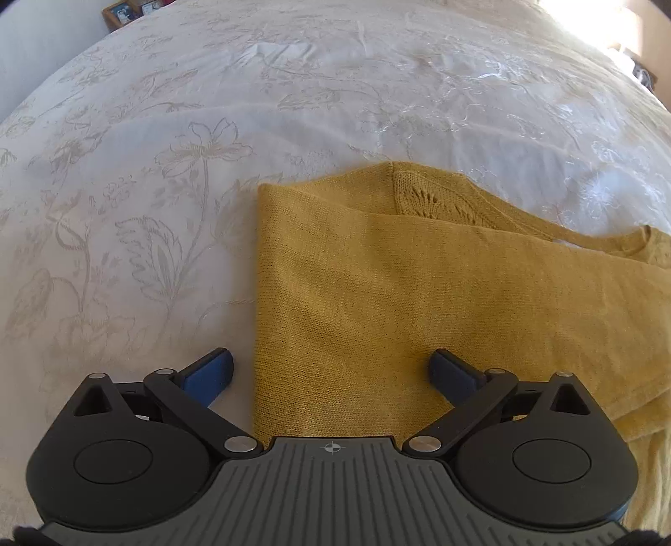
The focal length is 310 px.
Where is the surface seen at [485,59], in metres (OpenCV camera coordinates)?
(0.233, -0.333, 0.343)

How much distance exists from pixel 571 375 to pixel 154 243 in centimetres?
21.1

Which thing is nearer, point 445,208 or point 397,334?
point 397,334

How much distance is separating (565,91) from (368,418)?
561mm

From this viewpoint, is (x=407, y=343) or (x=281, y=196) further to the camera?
(x=281, y=196)

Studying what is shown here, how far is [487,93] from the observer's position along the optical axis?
266mm

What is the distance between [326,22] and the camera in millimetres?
398

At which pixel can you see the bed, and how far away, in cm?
[335,105], 23.3 cm

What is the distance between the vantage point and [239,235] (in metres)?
0.167

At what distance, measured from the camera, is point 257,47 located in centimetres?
31.9

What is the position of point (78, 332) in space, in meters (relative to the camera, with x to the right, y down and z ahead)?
(-0.146, 0.031, 0.133)

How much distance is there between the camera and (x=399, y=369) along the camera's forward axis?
13.3cm

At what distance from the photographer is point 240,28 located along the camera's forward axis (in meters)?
0.387

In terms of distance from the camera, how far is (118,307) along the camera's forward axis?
0.143 meters

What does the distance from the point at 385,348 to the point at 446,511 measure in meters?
0.098

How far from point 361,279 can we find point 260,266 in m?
0.051

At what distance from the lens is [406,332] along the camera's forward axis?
0.464 feet

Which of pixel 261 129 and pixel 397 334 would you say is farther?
pixel 261 129
